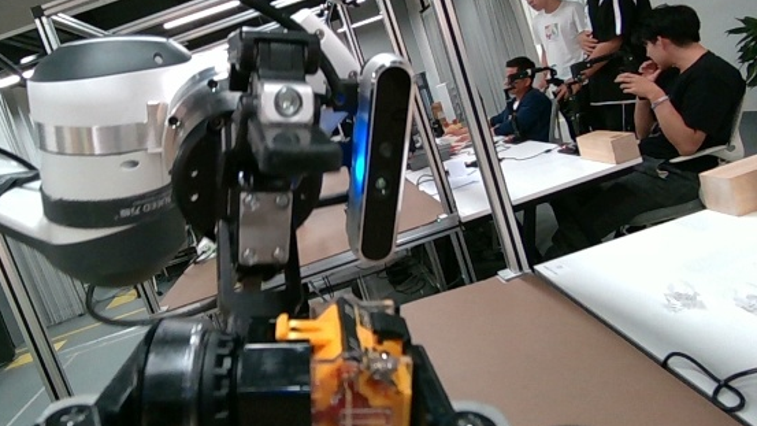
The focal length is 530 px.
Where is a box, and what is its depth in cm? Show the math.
Pixel: (731, 184)
Edges: (728, 163), (728, 213)
Size in the image = 213 - 163 = 50 px
Actual size: about 12.2 cm
Distance from the camera = focal length * actual size / size in the image = 530 * 12.2 / 50 = 129.3 cm
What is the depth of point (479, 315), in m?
1.148
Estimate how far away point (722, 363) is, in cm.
76.9
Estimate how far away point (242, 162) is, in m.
0.247
